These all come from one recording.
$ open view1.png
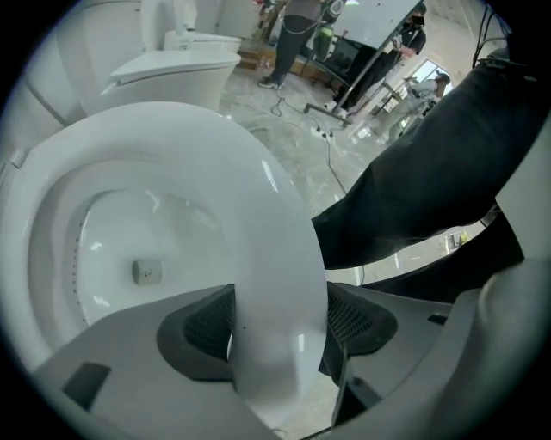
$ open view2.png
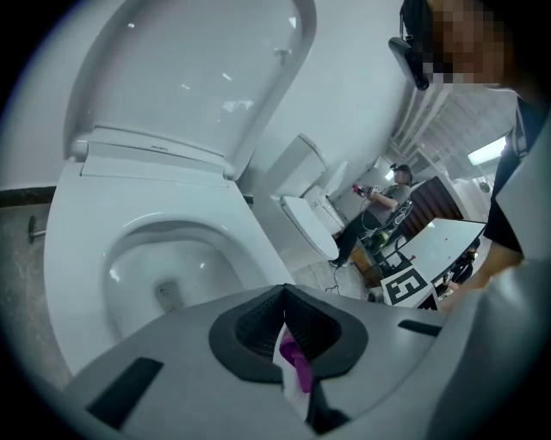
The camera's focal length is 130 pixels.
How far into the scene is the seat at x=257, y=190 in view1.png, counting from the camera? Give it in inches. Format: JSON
{"result_in": 3.0}
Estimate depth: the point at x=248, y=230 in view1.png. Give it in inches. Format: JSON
{"result_in": 2.9}
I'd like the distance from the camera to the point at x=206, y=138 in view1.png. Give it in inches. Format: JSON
{"result_in": 2.8}
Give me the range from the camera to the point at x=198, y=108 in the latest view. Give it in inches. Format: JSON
{"result_in": 8.0}
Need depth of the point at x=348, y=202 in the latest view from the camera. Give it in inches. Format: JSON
{"result_in": 168.0}
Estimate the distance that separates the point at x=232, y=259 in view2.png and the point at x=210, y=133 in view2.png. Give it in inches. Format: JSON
{"result_in": 12.5}
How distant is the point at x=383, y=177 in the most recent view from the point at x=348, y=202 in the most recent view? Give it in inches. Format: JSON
{"result_in": 59.1}
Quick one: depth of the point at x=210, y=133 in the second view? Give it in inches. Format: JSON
{"result_in": 10.6}
